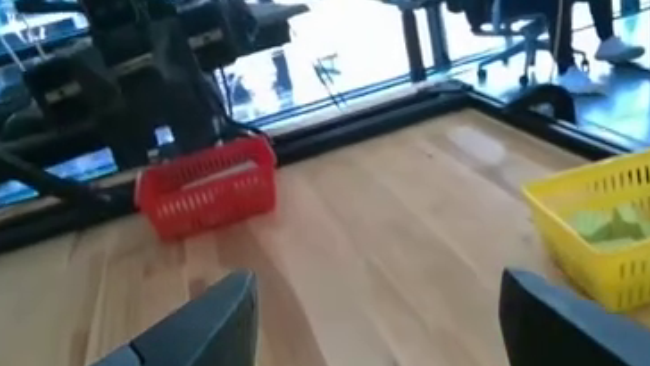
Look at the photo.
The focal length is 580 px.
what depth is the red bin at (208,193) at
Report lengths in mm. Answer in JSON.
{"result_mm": 615}

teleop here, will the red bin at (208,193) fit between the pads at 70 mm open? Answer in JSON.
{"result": false}

